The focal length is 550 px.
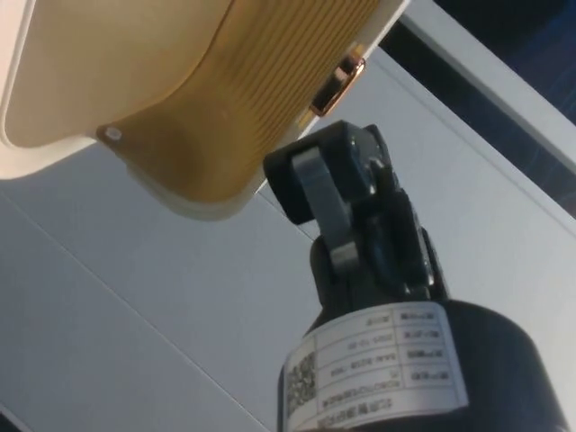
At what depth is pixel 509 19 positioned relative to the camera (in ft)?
6.90

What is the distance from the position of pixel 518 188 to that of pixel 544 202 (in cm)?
6.4

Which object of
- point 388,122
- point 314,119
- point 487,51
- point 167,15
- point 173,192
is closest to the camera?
point 314,119

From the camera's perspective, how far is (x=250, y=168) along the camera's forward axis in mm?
418

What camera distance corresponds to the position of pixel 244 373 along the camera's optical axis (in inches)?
51.32

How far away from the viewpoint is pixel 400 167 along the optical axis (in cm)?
124.7

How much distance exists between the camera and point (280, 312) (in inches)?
50.90

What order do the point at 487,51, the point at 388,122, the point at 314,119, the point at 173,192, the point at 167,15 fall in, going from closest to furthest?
the point at 314,119 → the point at 173,192 → the point at 167,15 → the point at 388,122 → the point at 487,51

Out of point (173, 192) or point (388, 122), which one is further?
point (388, 122)

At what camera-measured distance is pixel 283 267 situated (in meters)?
1.29

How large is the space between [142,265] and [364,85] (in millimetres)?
664

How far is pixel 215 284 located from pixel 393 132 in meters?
0.54

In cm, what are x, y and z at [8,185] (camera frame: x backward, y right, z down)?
(-131.7, -67.0, -9.5)

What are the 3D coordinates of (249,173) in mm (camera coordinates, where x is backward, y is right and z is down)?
(-416, -31, -40)

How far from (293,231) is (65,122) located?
2.944ft

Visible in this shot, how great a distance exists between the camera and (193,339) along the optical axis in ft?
4.29

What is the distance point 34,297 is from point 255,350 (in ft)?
1.79

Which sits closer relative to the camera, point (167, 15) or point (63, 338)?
point (167, 15)

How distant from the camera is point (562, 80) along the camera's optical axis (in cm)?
208.4

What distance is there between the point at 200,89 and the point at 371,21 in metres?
0.22

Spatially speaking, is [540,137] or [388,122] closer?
[388,122]

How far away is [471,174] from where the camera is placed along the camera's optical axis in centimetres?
124.6

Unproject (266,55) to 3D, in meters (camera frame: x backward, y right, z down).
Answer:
(-0.444, -0.019, -0.138)
